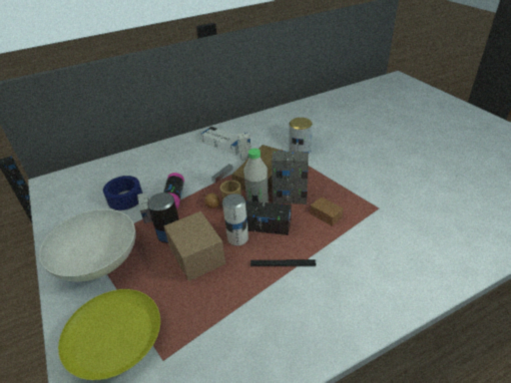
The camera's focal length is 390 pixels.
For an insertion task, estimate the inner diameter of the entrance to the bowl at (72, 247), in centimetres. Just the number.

21

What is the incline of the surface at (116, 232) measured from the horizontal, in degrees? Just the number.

40

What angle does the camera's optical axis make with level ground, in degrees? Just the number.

39

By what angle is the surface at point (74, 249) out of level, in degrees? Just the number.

34

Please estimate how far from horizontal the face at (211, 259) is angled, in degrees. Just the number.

90

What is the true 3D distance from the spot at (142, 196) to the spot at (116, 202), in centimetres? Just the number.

8

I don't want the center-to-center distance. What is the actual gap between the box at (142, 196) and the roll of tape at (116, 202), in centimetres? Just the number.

2

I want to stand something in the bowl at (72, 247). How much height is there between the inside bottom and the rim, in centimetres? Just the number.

7

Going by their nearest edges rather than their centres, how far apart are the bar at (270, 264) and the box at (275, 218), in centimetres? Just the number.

9

